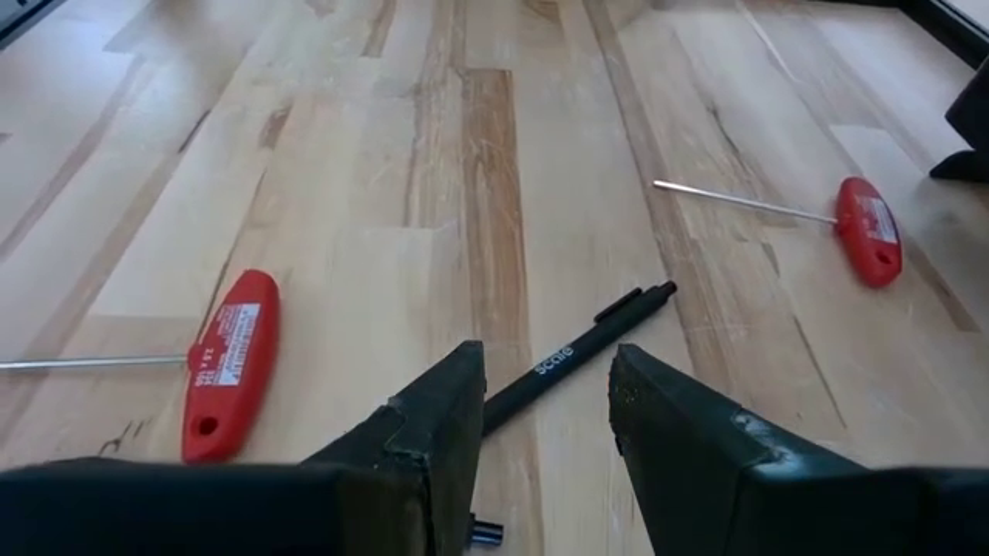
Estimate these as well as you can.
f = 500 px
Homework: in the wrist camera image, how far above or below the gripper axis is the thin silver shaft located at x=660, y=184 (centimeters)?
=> 0.7 cm up
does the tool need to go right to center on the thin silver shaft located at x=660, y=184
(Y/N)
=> Y
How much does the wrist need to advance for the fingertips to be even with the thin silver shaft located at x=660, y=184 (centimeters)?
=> 18.7 cm
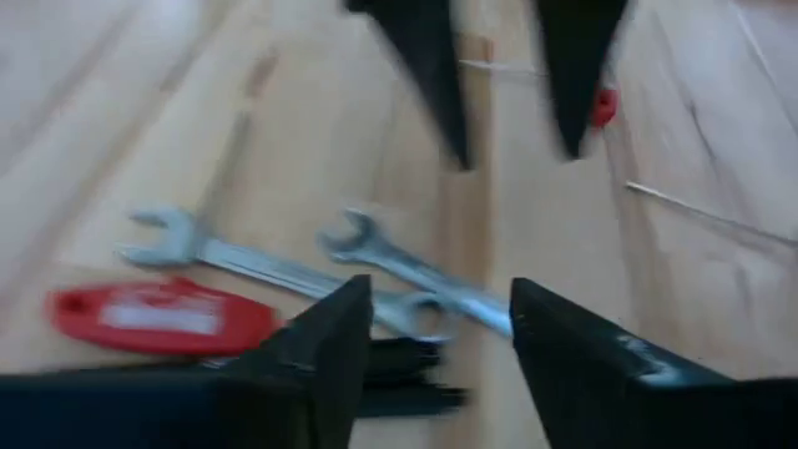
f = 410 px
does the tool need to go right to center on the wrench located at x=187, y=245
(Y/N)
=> N
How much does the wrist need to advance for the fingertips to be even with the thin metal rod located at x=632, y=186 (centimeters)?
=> 12.0 cm
